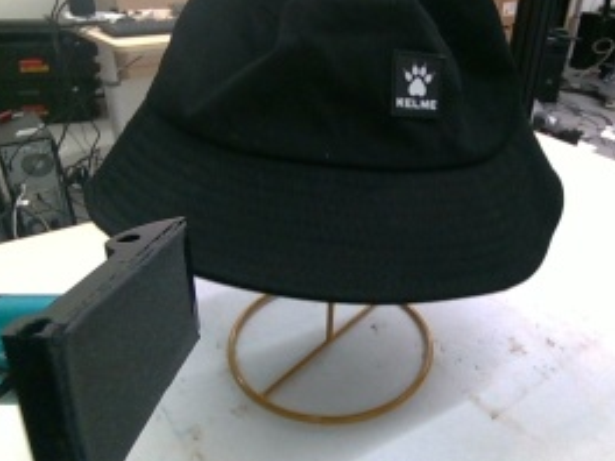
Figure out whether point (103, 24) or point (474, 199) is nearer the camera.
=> point (474, 199)
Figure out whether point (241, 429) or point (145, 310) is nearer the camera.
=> point (145, 310)
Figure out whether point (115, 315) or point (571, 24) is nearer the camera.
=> point (115, 315)
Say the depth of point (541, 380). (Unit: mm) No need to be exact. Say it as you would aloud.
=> three hundred sixty-seven millimetres
